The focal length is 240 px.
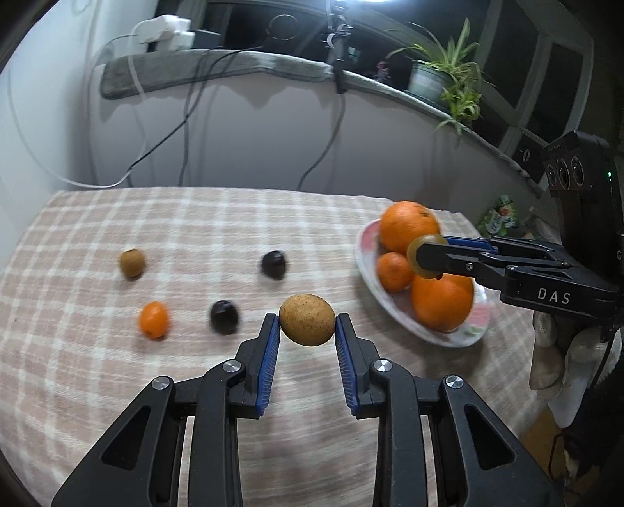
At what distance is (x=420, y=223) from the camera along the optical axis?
0.22 m

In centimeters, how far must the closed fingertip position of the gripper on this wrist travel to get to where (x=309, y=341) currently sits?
2.0

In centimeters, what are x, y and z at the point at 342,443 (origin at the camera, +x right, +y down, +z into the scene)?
(2.4, 12.5, 12.7)

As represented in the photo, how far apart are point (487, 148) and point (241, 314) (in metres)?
0.75

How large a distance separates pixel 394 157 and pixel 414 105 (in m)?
0.14

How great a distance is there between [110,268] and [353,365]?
0.23 m

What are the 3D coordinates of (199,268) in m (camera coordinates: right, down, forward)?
(-0.098, 0.009, 0.204)

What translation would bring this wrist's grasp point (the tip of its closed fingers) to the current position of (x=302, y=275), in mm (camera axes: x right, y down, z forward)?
(-5, -19, 99)

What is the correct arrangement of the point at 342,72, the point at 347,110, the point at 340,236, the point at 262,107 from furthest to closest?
the point at 347,110 → the point at 262,107 → the point at 342,72 → the point at 340,236

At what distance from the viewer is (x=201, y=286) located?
0.19 metres

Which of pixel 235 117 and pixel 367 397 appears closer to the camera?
pixel 367 397

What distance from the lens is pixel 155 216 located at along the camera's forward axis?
0.23 m

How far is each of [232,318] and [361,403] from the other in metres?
0.12

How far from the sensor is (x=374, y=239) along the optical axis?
25.8 centimetres

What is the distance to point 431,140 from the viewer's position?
47.1cm

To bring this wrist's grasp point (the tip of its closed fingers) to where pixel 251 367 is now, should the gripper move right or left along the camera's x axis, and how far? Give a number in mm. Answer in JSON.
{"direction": "left", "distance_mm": 20}

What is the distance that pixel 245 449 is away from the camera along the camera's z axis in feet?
0.37

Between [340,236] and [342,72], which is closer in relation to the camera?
[340,236]

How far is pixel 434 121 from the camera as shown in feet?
1.41

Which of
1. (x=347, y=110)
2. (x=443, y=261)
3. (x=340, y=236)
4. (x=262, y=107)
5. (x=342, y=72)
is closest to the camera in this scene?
(x=443, y=261)

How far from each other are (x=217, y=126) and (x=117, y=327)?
376mm

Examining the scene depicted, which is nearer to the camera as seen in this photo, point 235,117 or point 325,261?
point 325,261

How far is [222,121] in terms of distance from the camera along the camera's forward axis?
365 mm

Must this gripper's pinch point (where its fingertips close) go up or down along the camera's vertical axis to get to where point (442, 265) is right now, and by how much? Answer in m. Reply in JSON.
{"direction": "up", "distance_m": 0.031}

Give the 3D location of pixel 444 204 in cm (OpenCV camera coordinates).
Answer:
(42.0, -17.0, 63.9)

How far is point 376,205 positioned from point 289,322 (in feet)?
1.02

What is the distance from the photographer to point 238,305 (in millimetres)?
189
